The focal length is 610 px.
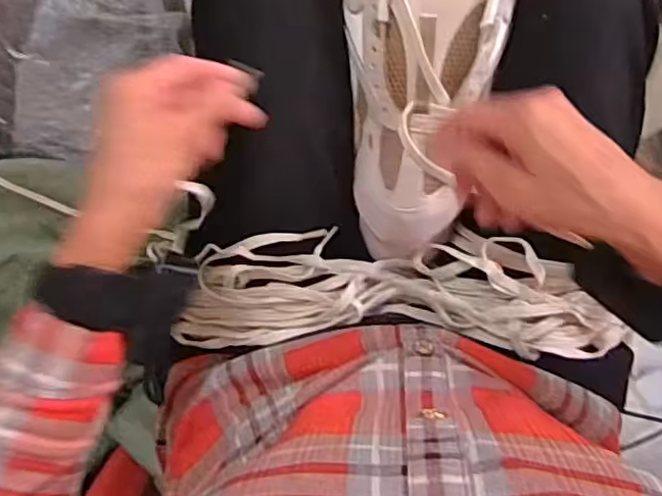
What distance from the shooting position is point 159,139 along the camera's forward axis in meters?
0.369

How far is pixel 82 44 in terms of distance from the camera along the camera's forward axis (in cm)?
65.7

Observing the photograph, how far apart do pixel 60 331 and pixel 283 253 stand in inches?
6.28

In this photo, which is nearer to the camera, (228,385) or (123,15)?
(228,385)

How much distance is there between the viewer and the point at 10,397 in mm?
332

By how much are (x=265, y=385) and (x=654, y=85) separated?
623 mm

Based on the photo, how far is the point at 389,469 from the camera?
10.05 inches

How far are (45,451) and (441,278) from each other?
0.289 m

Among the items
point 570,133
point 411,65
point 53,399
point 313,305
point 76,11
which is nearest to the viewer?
point 570,133

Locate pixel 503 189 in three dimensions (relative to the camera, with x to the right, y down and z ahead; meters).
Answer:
(0.093, -0.032, 0.331)

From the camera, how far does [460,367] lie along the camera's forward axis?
361 mm

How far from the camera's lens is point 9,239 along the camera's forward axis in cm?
66.0

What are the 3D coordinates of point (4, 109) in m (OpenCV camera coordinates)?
(-0.361, -0.153, 0.677)

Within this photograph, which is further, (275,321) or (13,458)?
(275,321)

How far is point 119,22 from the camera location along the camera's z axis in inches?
26.58

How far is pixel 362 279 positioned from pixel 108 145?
0.208 m

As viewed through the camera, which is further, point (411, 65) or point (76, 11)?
point (76, 11)

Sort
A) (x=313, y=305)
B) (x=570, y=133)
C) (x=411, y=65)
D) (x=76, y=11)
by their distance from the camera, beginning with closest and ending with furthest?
(x=570, y=133)
(x=411, y=65)
(x=313, y=305)
(x=76, y=11)

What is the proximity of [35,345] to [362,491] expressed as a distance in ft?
0.648

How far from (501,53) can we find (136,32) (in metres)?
0.437

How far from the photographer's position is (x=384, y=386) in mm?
358

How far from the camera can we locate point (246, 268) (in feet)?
1.416

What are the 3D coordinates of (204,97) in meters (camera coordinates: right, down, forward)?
(-0.078, -0.094, 0.381)
